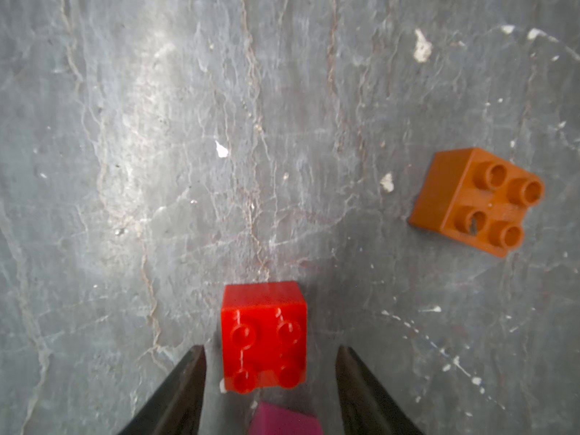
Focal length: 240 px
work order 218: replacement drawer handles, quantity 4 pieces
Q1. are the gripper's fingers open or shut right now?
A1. open

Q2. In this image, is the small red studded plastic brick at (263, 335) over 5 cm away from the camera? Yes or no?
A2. Yes.

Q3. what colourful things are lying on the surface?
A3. a red brick, an orange brick and part of a pink object

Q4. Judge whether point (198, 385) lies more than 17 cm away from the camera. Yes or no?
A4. No.

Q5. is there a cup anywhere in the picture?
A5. no, there's no cup

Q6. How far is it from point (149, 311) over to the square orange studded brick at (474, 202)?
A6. 13.6 cm.

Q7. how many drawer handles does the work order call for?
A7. the work order calls for 4 pieces.

